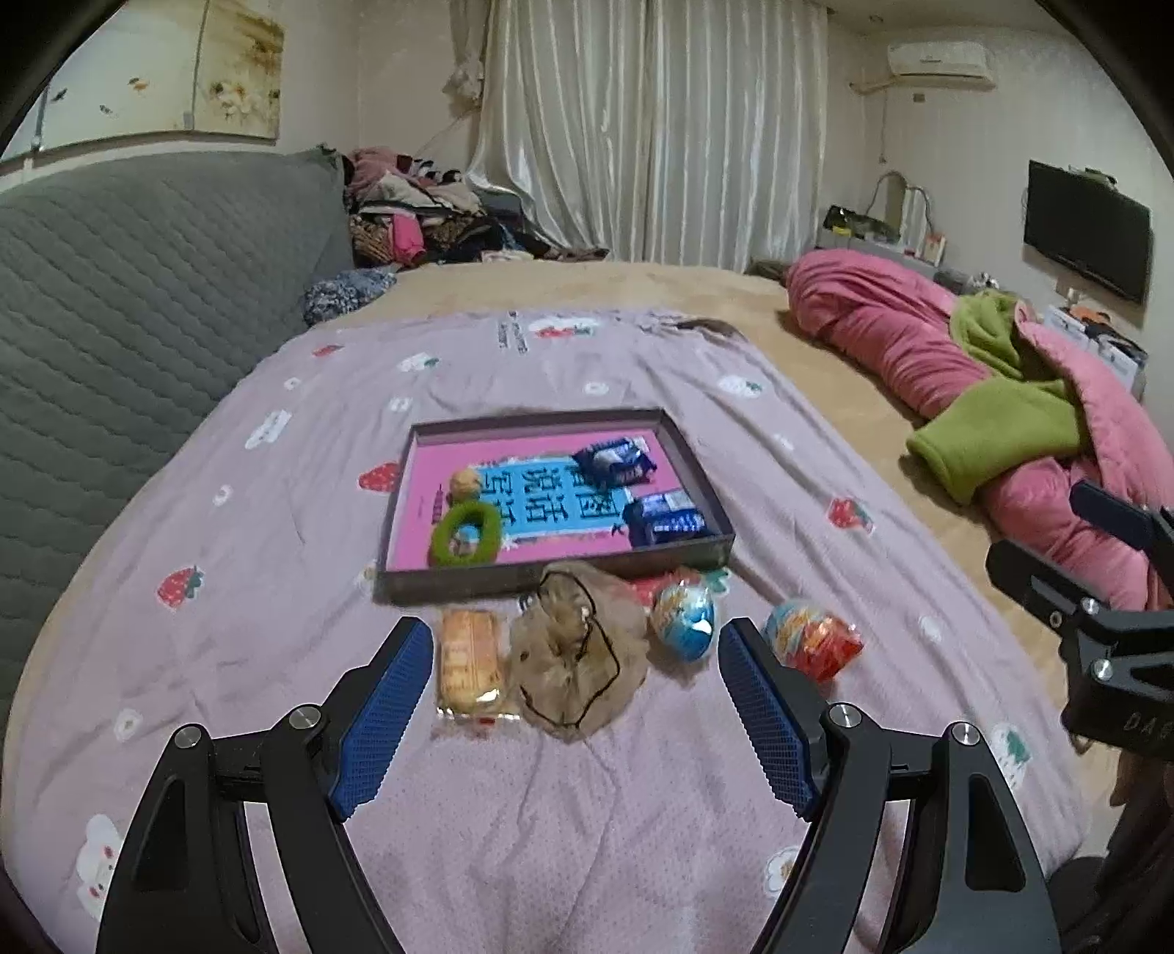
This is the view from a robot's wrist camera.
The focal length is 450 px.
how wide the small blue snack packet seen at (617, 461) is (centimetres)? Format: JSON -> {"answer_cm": 7.1}
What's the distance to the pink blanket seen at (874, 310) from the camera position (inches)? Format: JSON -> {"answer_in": 29.1}
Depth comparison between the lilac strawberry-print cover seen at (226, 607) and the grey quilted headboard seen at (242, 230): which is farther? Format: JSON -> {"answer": "grey quilted headboard"}
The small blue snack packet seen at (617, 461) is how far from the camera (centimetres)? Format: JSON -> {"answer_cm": 45.9}
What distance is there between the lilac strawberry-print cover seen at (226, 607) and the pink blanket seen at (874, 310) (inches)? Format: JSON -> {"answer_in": 44.9}
